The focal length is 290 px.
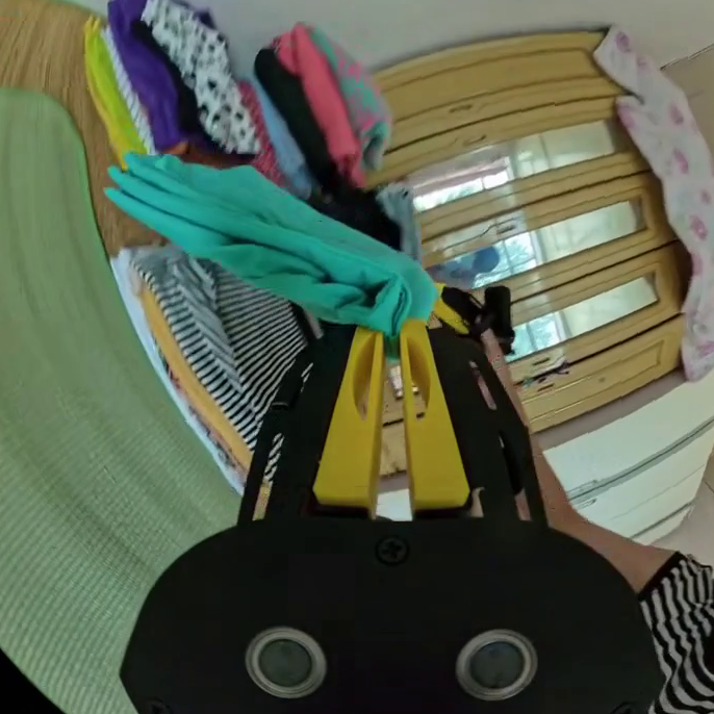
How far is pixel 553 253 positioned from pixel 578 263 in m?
0.15

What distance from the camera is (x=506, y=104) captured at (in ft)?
2.80

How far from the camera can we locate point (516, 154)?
964 millimetres

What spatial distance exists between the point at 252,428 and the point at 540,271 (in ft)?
4.50

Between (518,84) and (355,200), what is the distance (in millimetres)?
1078

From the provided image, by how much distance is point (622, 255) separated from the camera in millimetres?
1047

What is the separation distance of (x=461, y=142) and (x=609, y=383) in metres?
1.58

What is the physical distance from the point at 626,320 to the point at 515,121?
4.015 feet

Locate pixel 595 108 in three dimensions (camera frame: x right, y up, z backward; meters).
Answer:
(1.088, 1.148, -0.728)

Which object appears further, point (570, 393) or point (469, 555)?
point (570, 393)

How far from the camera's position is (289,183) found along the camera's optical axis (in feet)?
2.44

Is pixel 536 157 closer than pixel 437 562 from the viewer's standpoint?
No

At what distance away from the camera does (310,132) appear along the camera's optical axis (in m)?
0.67

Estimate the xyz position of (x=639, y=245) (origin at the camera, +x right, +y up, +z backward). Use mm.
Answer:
(1494, 568, -1000)

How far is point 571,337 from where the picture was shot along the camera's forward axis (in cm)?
128.4

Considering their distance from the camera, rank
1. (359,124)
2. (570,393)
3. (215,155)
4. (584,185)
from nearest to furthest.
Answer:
(215,155) → (359,124) → (584,185) → (570,393)

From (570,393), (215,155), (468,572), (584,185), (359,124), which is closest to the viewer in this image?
(468,572)

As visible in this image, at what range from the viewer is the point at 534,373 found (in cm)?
138.6

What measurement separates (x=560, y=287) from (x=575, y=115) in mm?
865

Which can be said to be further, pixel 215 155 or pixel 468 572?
pixel 215 155

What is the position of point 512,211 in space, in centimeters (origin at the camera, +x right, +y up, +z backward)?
(68.8, 64.6, -107.8)

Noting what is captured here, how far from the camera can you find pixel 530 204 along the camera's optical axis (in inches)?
41.17

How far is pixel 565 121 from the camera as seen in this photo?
809mm
